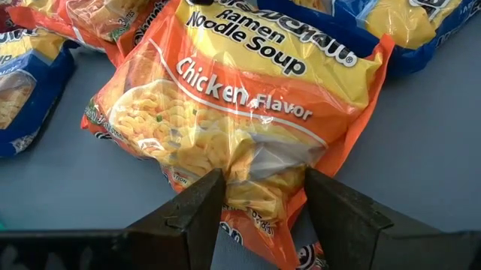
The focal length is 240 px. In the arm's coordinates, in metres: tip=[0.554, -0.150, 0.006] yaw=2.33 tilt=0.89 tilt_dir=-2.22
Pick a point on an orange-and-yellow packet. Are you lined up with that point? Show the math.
Orange-and-yellow packet: at (240, 119)
Spot straight below the gripper: (265, 179)
Gap right in the picture ≈ -0.005 m
Gap up in the picture ≈ 0.016 m
Picture right, in the arm's axes = (cos(yaw), sin(yaw)) = (cos(2.33), sin(2.33)) = (-0.688, 0.725)
Picture up, in the arm's axes = (-sin(yaw), cos(yaw)) = (-0.725, -0.688)
Move = gap right × picture right + gap up × picture up = -0.005 × (-0.688, 0.725) + 0.016 × (-0.725, -0.688) = (-0.008, -0.015) m
Goal = tip + move = (0.554, -0.150) + (-0.008, -0.015) = (0.546, -0.165) m
Distance to move = √((-0.008)² + (-0.015)²) = 0.017 m
Lined up (within 0.02 m)? 0.017 < 0.02, so yes
